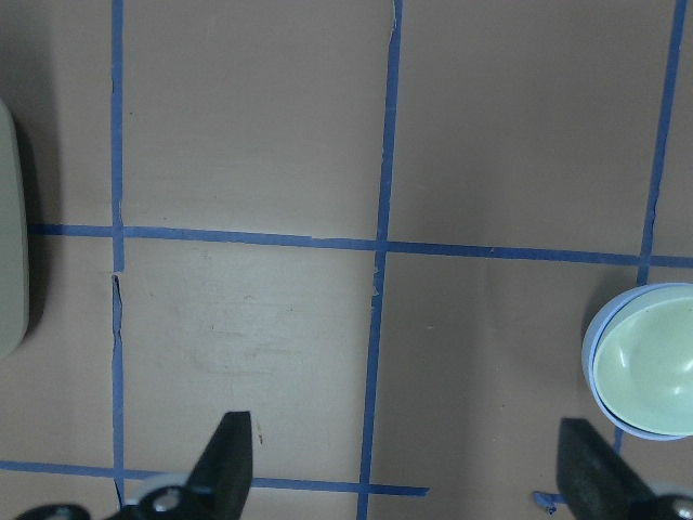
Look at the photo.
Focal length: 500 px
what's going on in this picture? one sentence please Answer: a gripper's two dark fingers hang over a brownish-grey surface marked with a grid of blue tape, with a pale green and blue bowl on the right and part of a pale rounded object at the left edge.
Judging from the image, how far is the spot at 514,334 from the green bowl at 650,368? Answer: 12cm
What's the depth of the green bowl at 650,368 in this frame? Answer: 44cm
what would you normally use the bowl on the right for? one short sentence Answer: it's normally used for holding or serving food.
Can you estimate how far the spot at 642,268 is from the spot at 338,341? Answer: 29cm
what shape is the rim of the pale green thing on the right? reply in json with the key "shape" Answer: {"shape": "round"}
